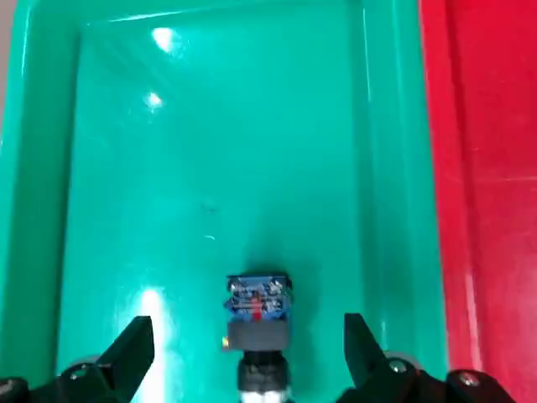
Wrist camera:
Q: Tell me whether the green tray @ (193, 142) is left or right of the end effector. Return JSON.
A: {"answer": "left"}
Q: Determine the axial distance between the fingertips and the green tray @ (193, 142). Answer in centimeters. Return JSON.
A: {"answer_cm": 7.7}
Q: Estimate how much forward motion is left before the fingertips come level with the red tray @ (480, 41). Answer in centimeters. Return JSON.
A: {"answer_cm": 6.5}
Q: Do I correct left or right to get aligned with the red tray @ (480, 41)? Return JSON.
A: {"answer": "right"}
